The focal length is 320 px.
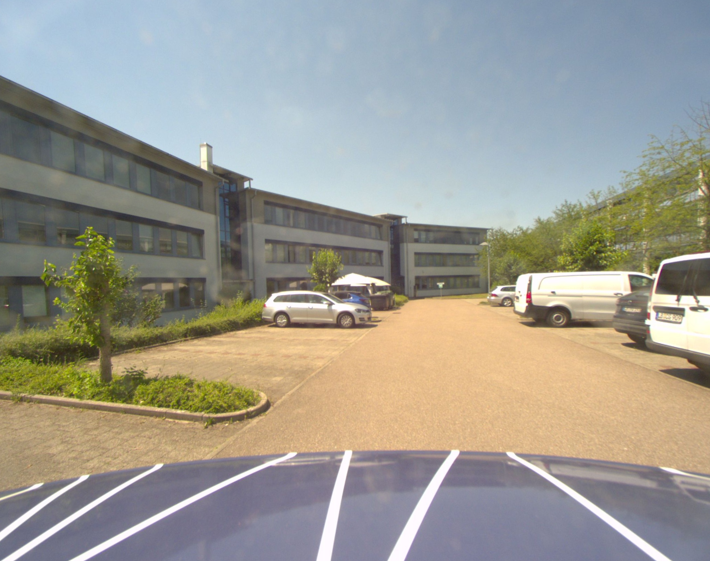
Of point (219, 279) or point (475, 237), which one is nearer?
point (219, 279)

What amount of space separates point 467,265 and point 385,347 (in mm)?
42003

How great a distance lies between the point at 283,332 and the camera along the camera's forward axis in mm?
12135

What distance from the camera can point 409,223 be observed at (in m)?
41.8

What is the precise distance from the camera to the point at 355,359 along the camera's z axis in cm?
743

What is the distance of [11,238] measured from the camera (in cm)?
1159

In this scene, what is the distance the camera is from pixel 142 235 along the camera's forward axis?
16901 millimetres

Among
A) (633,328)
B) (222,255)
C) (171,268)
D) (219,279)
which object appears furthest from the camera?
(222,255)

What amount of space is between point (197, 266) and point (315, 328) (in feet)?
37.8

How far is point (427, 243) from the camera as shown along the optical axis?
44.0 meters

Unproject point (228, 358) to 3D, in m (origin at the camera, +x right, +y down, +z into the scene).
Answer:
(-3.15, 1.92, 7.68)

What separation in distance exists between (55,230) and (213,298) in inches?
377

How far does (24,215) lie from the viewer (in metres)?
12.1

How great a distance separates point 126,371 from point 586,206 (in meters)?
37.5

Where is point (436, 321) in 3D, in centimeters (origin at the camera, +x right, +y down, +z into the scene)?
(380, 192, 1473)

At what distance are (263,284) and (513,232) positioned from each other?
3084 cm

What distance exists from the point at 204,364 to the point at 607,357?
8947mm

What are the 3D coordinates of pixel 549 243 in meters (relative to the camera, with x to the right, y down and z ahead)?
(18.13, -3.46, 30.01)

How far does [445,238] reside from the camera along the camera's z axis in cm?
4552

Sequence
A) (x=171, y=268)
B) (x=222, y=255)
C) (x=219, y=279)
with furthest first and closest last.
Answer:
(x=222, y=255)
(x=219, y=279)
(x=171, y=268)

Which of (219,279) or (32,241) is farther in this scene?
(219,279)

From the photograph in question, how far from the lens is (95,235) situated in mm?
14604
